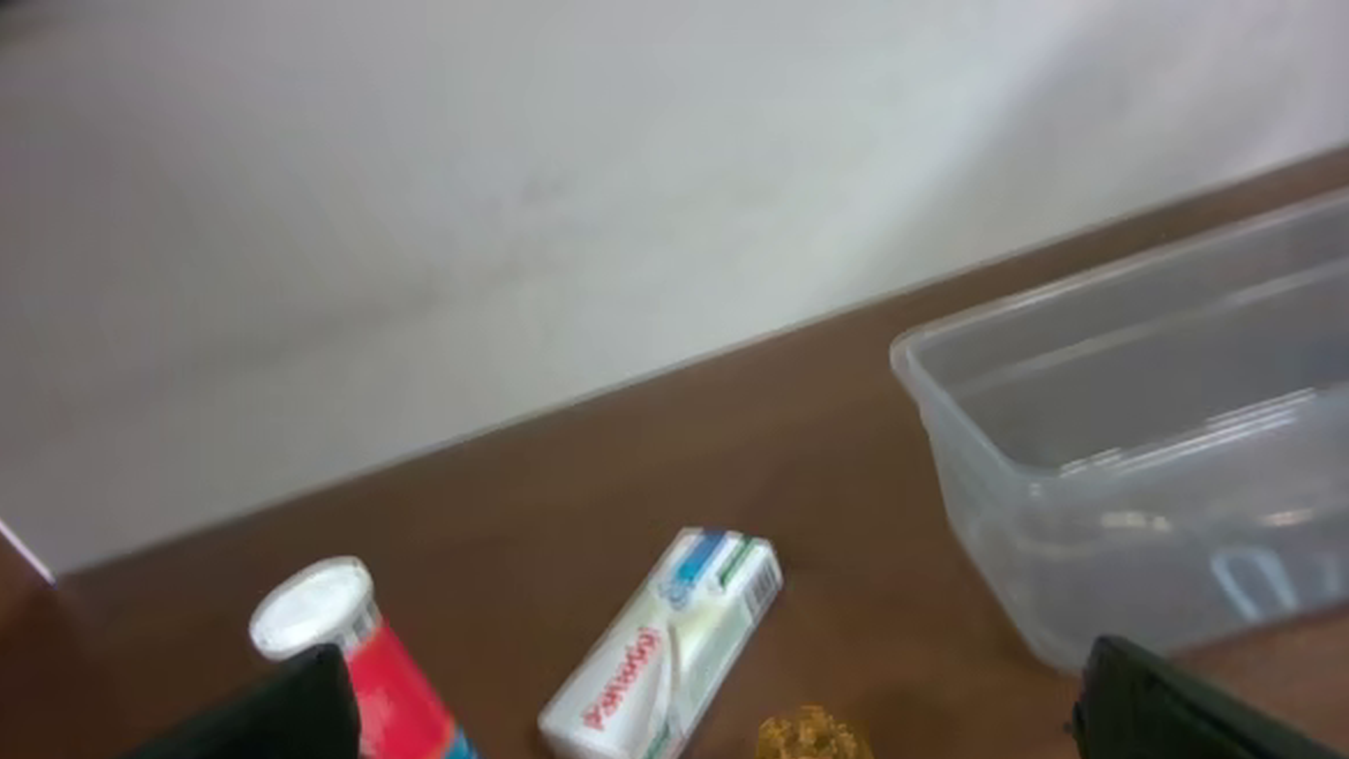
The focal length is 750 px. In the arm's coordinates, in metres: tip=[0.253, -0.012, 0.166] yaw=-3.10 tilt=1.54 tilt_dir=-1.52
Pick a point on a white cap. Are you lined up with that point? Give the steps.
White cap: at (310, 612)
Spot straight below the gripper: below the image
Gap right in the image ≈ -0.116 m
Gap up in the image ≈ 0.074 m
Image right, in the arm's axes = (cos(yaw), sin(yaw)) = (cos(-3.10), sin(-3.10)) = (-0.999, -0.042)
Image up, in the arm's axes = (-sin(yaw), cos(yaw)) = (0.042, -0.999)
Move = gap right × image right + gap up × image up = -0.116 × (-0.999, -0.042) + 0.074 × (0.042, -0.999) = (0.119, -0.069) m
New position = tip + move = (0.253, -0.012) + (0.119, -0.069) = (0.372, -0.081) m
Length of the move = √(0.119² + (-0.069)²) = 0.138 m
Lined up (within 0.02 m)? 0.138 ≥ 0.02, so no
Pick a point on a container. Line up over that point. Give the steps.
Container: at (1191, 407)
Spot straight below the gripper: below the image
Gap right in the image ≈ 0.193 m
Gap up in the image ≈ 0.253 m
Image right, in the arm's axes = (cos(yaw), sin(yaw)) = (cos(-3.10), sin(-3.10)) = (-0.999, -0.042)
Image up, in the arm's axes = (-sin(yaw), cos(yaw)) = (0.042, -0.999)
Move = gap right × image right + gap up × image up = 0.193 × (-0.999, -0.042) + 0.253 × (0.042, -0.999) = (-0.182, -0.261) m
New position = tip + move = (0.253, -0.012) + (-0.182, -0.261) = (0.071, -0.273) m
Length of the move = √((-0.182)² + (-0.261)²) = 0.318 m
Lined up to begin with (within 0.02 m)? 0.318 ≥ 0.02, so no
